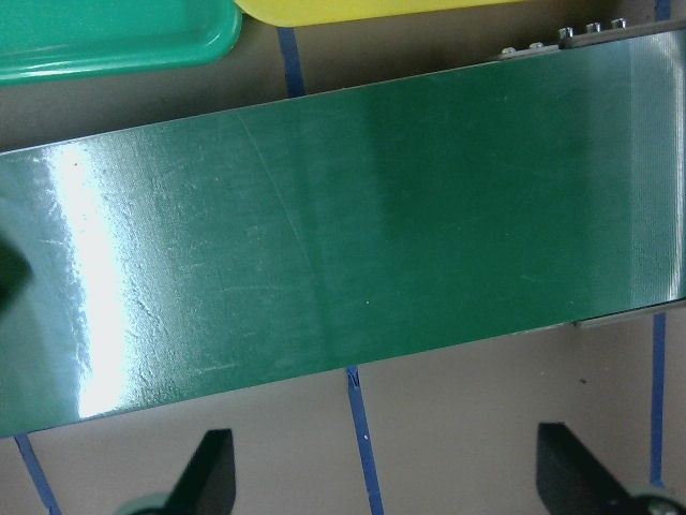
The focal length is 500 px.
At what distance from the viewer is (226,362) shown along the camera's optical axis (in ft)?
0.920

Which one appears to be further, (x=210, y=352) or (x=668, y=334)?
(x=668, y=334)

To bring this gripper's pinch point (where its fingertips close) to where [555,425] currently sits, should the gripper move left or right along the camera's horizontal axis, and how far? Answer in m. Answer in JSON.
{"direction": "right", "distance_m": 0.048}

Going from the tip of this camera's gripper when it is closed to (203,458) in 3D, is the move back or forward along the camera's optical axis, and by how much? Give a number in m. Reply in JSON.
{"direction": "back", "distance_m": 0.033}

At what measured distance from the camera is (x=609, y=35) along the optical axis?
0.247 meters

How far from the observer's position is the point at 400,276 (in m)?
0.275

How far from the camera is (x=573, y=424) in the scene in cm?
39.6

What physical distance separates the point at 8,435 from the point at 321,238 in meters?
0.210

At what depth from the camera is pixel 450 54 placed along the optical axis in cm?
30.9

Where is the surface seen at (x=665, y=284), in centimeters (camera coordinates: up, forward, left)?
(-1.6, 28.9, -18.6)

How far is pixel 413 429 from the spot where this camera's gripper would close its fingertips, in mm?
239

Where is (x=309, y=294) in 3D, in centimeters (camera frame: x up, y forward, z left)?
(-2.0, 27.4, 2.0)

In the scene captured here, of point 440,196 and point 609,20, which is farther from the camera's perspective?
point 609,20

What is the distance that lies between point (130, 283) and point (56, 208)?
0.052m

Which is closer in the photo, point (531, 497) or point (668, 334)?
point (668, 334)

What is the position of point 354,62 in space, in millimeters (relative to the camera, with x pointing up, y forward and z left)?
(119, 306, -5)

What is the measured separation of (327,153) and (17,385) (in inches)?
8.36

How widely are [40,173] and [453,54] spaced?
0.794ft

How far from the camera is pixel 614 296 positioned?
0.288 metres

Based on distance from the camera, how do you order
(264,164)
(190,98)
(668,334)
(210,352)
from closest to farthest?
(264,164)
(210,352)
(190,98)
(668,334)

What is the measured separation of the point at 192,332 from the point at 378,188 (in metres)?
0.128

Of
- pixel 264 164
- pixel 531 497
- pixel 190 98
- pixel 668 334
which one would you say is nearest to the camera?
pixel 264 164

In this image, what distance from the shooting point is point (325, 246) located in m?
0.267

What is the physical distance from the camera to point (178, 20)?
0.947 ft

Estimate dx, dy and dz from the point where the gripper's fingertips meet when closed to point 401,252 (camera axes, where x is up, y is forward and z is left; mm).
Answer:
(60, 111, -19)

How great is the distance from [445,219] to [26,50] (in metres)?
0.258

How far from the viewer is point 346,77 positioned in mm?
308
